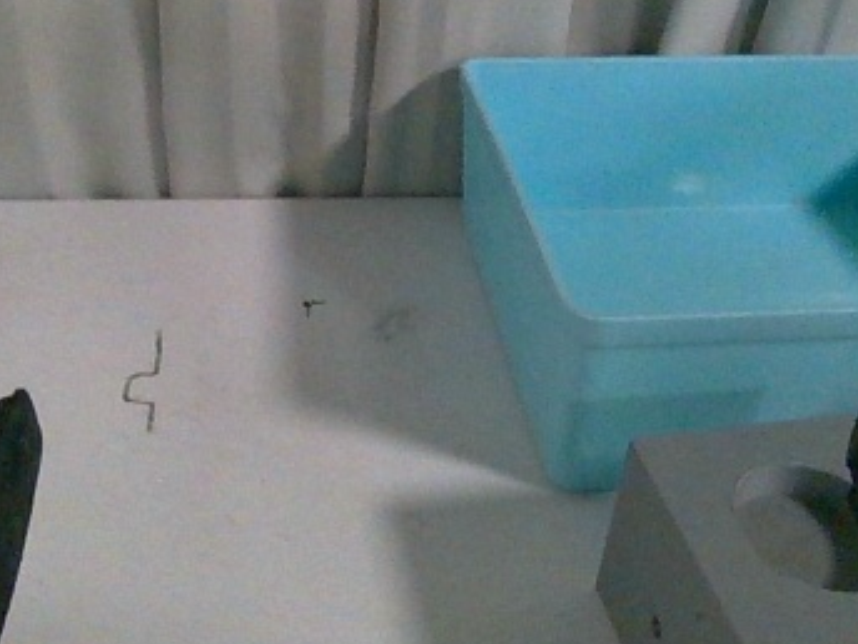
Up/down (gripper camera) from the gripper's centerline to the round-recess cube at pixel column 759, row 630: down
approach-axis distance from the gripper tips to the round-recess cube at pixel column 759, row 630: 0.103 meters
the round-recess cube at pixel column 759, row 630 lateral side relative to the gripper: right
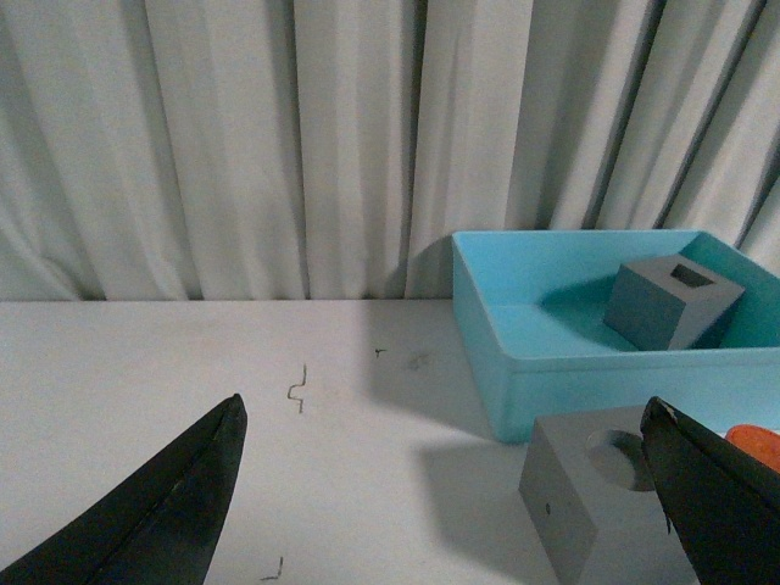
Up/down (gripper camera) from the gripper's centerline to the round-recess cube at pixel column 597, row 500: down
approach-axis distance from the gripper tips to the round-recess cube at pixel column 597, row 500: 0.111 meters
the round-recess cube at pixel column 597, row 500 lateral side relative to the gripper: right
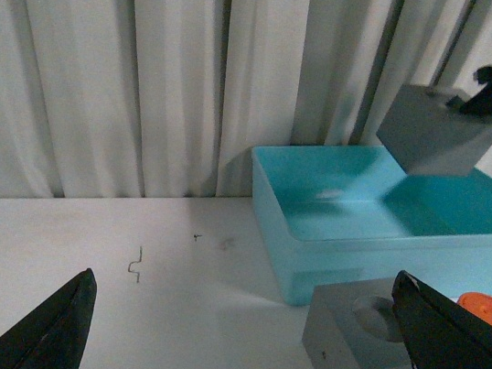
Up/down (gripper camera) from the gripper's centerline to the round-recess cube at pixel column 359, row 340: down
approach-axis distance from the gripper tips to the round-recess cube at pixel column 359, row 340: 0.119 meters
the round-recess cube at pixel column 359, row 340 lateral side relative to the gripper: right
